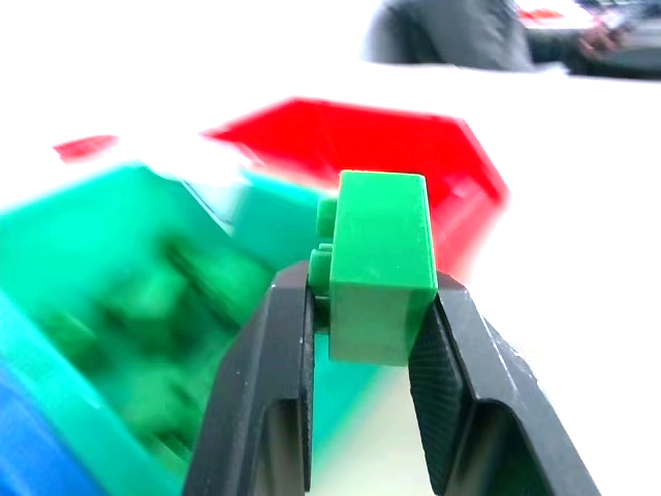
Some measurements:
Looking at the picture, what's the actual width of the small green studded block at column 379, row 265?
0.025 m.

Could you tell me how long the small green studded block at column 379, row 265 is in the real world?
0.043 m.

